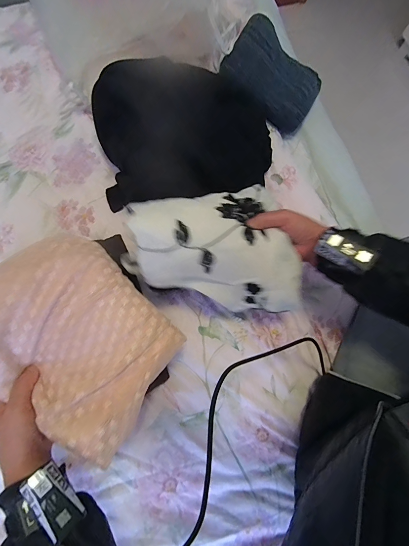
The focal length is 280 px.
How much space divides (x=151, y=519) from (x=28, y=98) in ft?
2.71

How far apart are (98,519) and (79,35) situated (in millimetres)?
787

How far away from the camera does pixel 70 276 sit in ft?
1.22

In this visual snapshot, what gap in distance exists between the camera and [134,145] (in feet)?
1.65

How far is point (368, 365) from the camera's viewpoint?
0.45 m

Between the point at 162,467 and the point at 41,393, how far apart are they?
21.9 cm

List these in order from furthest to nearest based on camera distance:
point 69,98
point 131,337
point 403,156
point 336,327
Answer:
point 403,156 > point 69,98 > point 336,327 > point 131,337

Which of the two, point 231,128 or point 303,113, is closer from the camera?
point 231,128

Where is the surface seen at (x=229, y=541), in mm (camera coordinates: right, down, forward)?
(37, 394, 410)

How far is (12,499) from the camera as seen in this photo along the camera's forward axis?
30.7 cm

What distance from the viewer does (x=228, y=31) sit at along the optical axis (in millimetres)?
536

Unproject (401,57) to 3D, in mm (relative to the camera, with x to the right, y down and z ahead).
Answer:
(949, -1037, 1348)

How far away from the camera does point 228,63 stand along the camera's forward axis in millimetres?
550

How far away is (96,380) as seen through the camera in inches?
13.77

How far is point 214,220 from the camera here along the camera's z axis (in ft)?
1.26

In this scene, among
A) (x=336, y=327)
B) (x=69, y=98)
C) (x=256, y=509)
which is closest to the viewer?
(x=256, y=509)

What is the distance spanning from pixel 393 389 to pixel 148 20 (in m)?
0.81

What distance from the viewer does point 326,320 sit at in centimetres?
50.7

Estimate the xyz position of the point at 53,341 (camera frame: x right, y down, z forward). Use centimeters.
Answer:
(-19.8, 8.9, 36.5)

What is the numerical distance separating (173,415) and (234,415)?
101 millimetres

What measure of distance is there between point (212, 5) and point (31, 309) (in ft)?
1.97

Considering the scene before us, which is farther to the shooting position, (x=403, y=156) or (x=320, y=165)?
(x=403, y=156)

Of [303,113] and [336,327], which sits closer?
[336,327]
